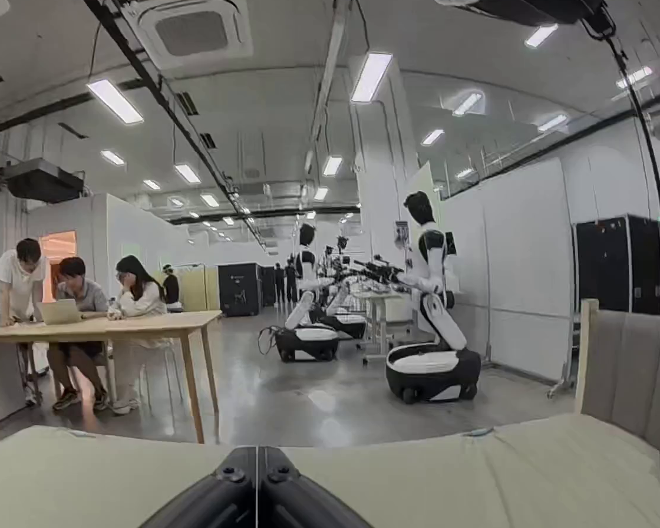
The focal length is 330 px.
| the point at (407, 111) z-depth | 608.2 cm |
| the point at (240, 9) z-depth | 234.0 cm |
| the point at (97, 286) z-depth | 230.4 cm |
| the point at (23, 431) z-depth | 72.8 cm |
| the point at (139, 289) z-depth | 219.5 cm |
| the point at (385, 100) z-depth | 607.7 cm |
